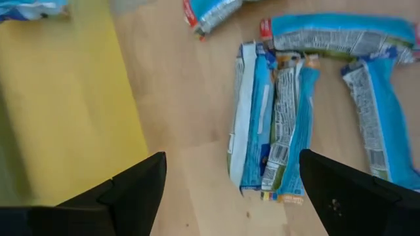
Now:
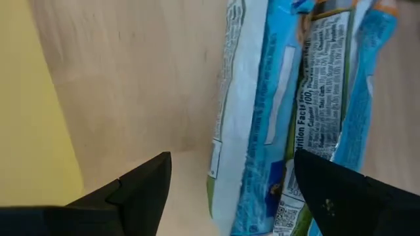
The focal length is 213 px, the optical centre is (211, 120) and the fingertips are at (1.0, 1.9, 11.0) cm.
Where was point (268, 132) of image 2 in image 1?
[259, 127]
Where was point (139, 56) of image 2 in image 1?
[185, 87]
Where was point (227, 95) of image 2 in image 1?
[236, 108]
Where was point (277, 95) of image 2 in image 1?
[262, 108]
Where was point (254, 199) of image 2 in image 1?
[253, 164]
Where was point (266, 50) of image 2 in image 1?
[255, 86]
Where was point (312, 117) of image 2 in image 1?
[283, 118]
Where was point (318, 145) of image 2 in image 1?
[288, 134]
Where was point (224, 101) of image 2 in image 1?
[235, 112]
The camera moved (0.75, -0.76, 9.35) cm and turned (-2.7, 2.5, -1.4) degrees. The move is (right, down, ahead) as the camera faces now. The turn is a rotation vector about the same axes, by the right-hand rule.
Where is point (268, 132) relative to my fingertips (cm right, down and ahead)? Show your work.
In image 1: (259, 127)
Lens distortion: small
With the camera's turn undone = (259, 127) rotated by (2.7, -2.5, 1.4) degrees = (249, 118)
Shift in x = 249 - 268 = -19 px
Pixels from centre = 249 - 211 = 38 px
Depth = (focal length * move right - pixels from centre * move ahead) / shift = (213 * 0.75 - 38 * 9.35) / (-19) = (159.75 - 355.3) / (-19) = -195.55 / (-19) = 10.3 cm
Right of the camera = (x - centre x) * depth / focal length = (268 - 211) * 10.3 / 213 = 2.8 cm
Down from the camera = (y - centre y) * depth / focal length = (132 - 120) * 10.3 / 213 = 0.6 cm
From the fingertips = (right, down, depth) - fingertips = (2.8, 0.6, 10.3) - (1.0, 1.9, 11.0) = (1.8, -1.3, -0.7) cm
Would the fingertips close on that exact spot? maybe
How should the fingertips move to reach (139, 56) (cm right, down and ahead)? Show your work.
In image 1: (185, 87)
Lens distortion: small
With the camera's turn undone = (185, 87) rotated by (2.7, -2.5, 1.4) degrees = (176, 76)
Shift in x = 176 - 139 = 37 px
Pixels from centre = 176 - 211 = -35 px
Depth = (focal length * move right - pixels from centre * move ahead) / shift = (213 * 0.75 - (-35) * 9.35) / 37 = (159.75 - (-327.25)) / 37 = 487 / 37 = 13.2 cm
Right of the camera = (x - centre x) * depth / focal length = (139 - 211) * 13.2 / 213 = -4.5 cm
Down from the camera = (y - centre y) * depth / focal length = (56 - 120) * 13.2 / 213 = -4.0 cm
From the fingertips = (right, down, depth) - fingertips = (-4.5, -4.0, 13.2) - (1.0, 1.9, 11.0) = (-5.5, -5.9, 2.2) cm
Would the fingertips close on that exact spot? no
